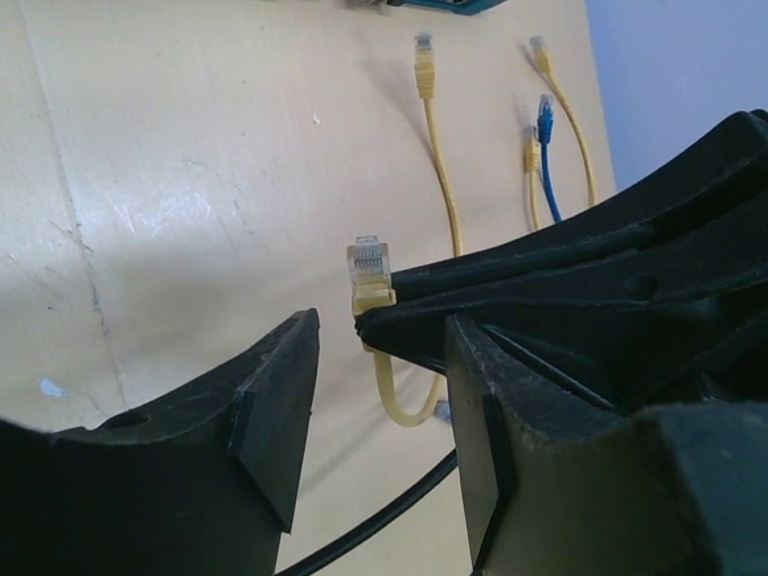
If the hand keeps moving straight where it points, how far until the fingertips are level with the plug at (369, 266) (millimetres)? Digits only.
13

